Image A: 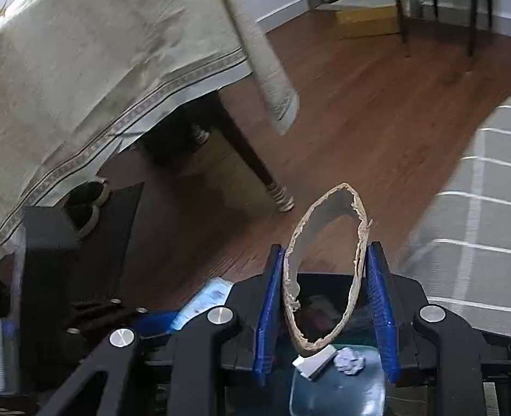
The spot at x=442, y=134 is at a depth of 87.3 centimetres.
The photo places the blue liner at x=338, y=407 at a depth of 53.4 centimetres.
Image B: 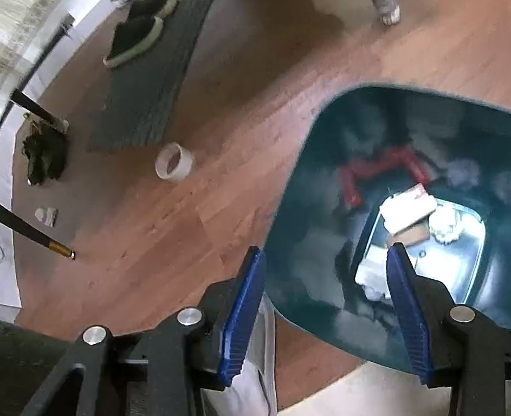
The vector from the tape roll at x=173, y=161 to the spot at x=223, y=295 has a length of 71.1 centimetres.
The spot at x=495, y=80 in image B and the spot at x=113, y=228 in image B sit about 94.2 centimetres from each other.
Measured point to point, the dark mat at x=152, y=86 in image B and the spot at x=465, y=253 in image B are 88.9 centimetres apart.
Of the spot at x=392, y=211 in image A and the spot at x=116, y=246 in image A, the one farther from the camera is the spot at x=116, y=246 in image A.
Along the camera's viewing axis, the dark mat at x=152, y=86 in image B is 90.2 centimetres out.
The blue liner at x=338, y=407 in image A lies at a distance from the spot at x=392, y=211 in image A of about 48.9 centimetres.
